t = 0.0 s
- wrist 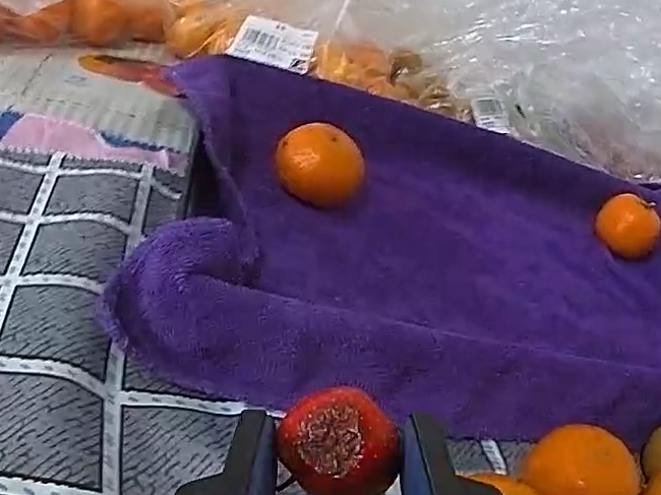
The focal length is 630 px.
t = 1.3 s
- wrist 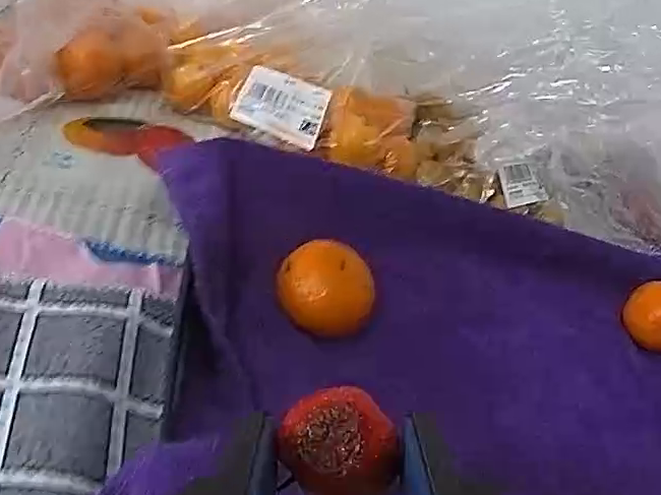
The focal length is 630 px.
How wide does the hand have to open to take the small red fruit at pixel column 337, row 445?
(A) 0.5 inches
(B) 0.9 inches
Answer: B
